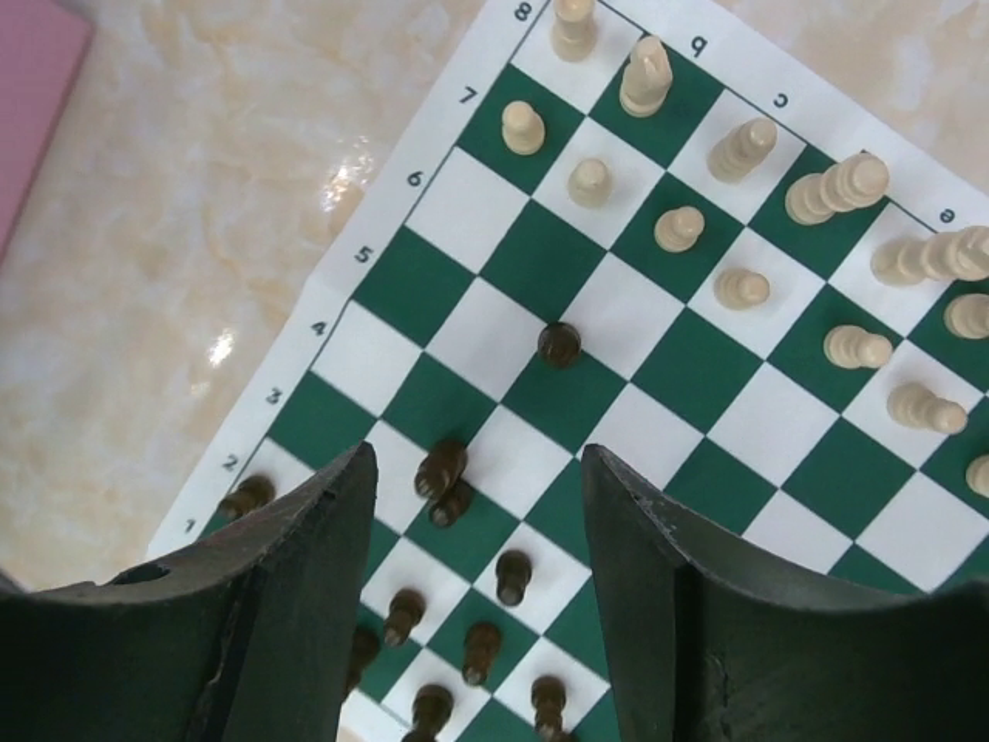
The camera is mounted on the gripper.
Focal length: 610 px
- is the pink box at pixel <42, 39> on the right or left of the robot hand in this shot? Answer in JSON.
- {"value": "left"}
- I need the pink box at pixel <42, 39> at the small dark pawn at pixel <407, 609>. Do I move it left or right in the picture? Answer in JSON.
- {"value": "right"}
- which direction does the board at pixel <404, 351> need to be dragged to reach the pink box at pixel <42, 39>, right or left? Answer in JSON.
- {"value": "left"}
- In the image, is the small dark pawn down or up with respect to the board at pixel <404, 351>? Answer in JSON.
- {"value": "down"}
